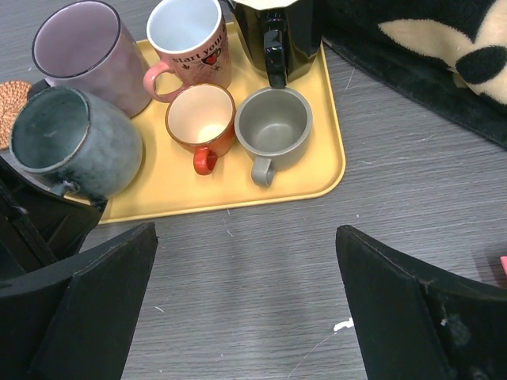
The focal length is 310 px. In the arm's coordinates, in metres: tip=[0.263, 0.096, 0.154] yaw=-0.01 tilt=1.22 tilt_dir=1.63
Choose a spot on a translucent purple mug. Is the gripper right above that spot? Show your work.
Translucent purple mug: at (83, 51)
Spot straight below the gripper: (275, 265)
Gap right in the image: about -0.190 m
Gap up in the image: about 0.215 m
Image right, in the arm's axes = (cos(yaw), sin(yaw)) = (cos(-0.01), sin(-0.01)) = (1.000, -0.010)
Image up, in the arm's axes = (-sin(yaw), cos(yaw)) = (0.010, 1.000)
Move = gap right * image right + gap up * image up = -0.190 * (1.000, -0.010) + 0.215 * (0.010, 1.000) = (-0.188, 0.217) m
Goal = tip + move = (0.263, 0.096) + (-0.188, 0.217) = (0.075, 0.313) m
Distance to move = sqrt((-0.188)^2 + 0.217^2) = 0.287 m
Lined up (within 0.02 m)? 0.287 >= 0.02, so no
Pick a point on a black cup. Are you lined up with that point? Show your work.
Black cup: at (277, 32)
Spot straight below the gripper: (275, 265)
Gap right in the image: about 0.016 m
Gap up in the image: about 0.159 m
Image right, in the arm's axes = (cos(yaw), sin(yaw)) = (cos(-0.01), sin(-0.01)) = (1.000, -0.010)
Image up, in the arm's axes = (-sin(yaw), cos(yaw)) = (0.010, 1.000)
Move = gap right * image right + gap up * image up = 0.016 * (1.000, -0.010) + 0.159 * (0.010, 1.000) = (0.018, 0.159) m
Goal = tip + move = (0.263, 0.096) + (0.018, 0.159) = (0.281, 0.255) m
Distance to move = sqrt(0.018^2 + 0.159^2) = 0.160 m
Lined up (within 0.02 m)? 0.160 >= 0.02, so no
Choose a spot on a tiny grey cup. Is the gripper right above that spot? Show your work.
Tiny grey cup: at (272, 127)
Spot straight below the gripper: (275, 265)
Gap right in the image: about 0.003 m
Gap up in the image: about 0.133 m
Image right, in the arm's axes = (cos(yaw), sin(yaw)) = (cos(-0.01), sin(-0.01)) = (1.000, -0.010)
Image up, in the arm's axes = (-sin(yaw), cos(yaw)) = (0.010, 1.000)
Move = gap right * image right + gap up * image up = 0.003 * (1.000, -0.010) + 0.133 * (0.010, 1.000) = (0.004, 0.133) m
Goal = tip + move = (0.263, 0.096) + (0.004, 0.133) = (0.267, 0.229) m
Distance to move = sqrt(0.004^2 + 0.133^2) = 0.133 m
Lined up (within 0.02 m)? 0.133 >= 0.02, so no
